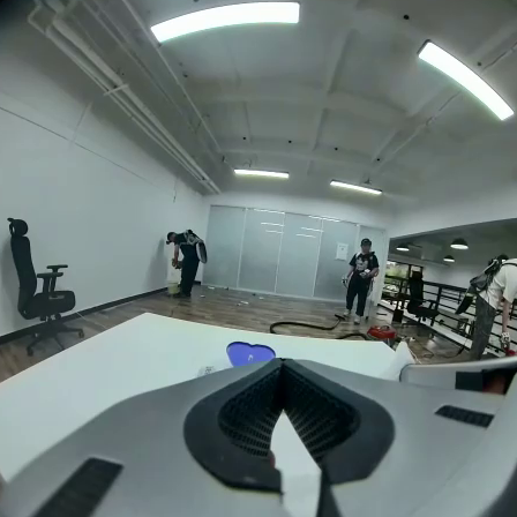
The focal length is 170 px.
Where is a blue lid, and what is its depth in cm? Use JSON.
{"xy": [252, 353], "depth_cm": 35.1}
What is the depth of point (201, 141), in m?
2.92
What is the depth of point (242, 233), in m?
4.59
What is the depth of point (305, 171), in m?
4.30
